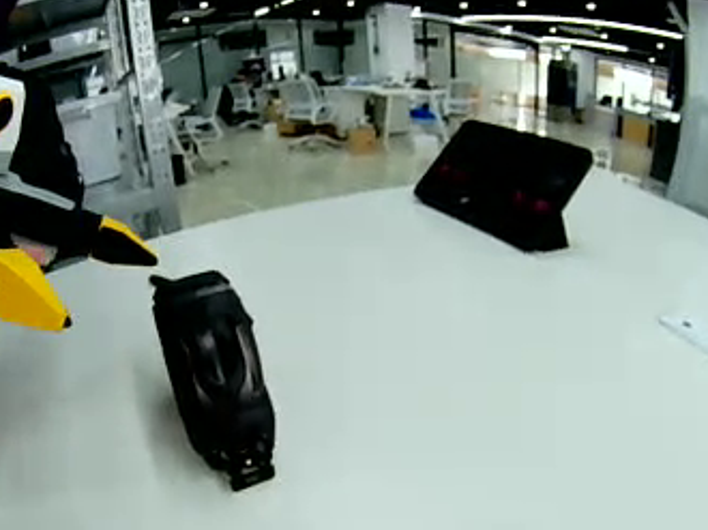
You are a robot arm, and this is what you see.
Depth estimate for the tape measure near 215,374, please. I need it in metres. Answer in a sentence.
The camera is separated from the tape measure near 215,374 by 0.200 metres.
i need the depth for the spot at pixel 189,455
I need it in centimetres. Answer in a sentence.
In this image, the depth of the spot at pixel 189,455 is roughly 21.9 centimetres.
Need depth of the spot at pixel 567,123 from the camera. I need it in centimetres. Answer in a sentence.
Along the camera's viewing axis, the spot at pixel 567,123 is 497.5 centimetres out.
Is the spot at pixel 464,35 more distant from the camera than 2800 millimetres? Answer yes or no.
yes
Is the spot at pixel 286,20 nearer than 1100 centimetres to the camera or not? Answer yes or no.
yes
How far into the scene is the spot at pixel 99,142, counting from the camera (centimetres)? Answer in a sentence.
The spot at pixel 99,142 appears at a camera distance of 104.1 centimetres.
